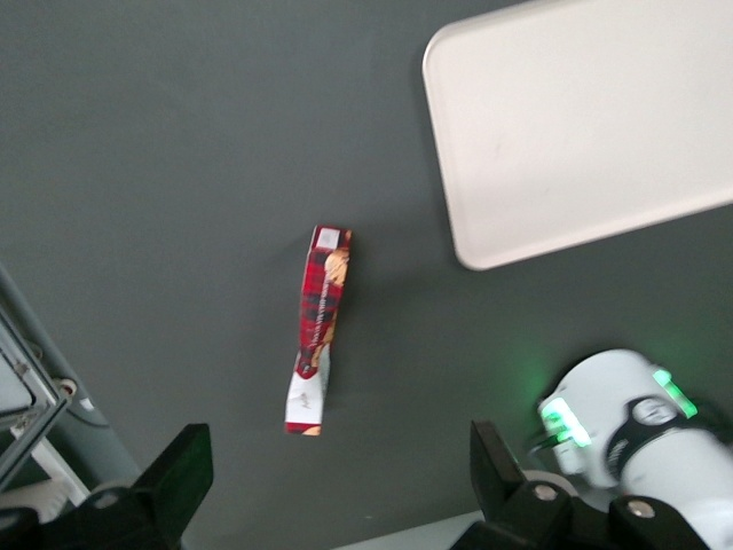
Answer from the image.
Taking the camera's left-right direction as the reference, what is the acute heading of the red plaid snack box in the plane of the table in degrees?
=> approx. 79°
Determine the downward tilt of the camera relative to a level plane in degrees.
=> approx. 67°
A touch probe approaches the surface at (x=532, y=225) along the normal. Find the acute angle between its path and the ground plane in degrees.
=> approx. 89°
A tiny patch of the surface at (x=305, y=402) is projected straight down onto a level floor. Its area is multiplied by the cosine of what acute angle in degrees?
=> approx. 8°
